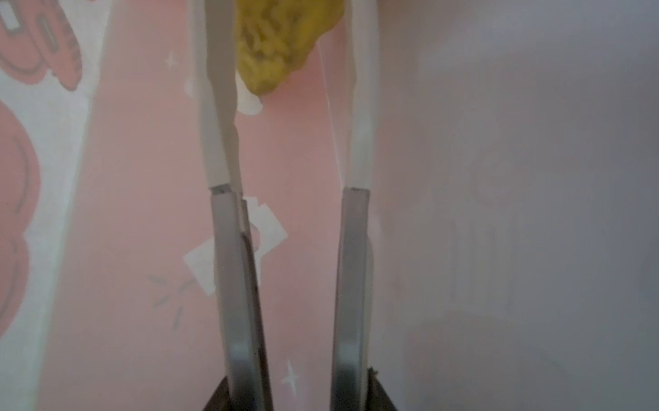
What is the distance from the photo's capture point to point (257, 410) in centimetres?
7.4

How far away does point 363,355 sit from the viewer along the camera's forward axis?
0.085m

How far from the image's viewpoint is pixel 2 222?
16.0 centimetres

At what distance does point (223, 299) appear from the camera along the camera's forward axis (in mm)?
82

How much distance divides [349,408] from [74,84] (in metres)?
0.262

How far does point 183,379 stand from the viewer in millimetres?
170

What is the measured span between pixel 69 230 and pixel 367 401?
0.712ft

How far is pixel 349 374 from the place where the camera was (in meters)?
0.082

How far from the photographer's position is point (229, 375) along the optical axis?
0.253ft

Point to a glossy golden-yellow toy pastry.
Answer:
(279, 11)

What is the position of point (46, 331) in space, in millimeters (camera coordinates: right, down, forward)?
(-175, 73, 169)

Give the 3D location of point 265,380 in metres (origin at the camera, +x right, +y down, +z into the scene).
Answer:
(-0.017, 0.044, 0.078)

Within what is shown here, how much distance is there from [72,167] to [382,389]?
9.38 inches

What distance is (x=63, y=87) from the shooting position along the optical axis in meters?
0.197
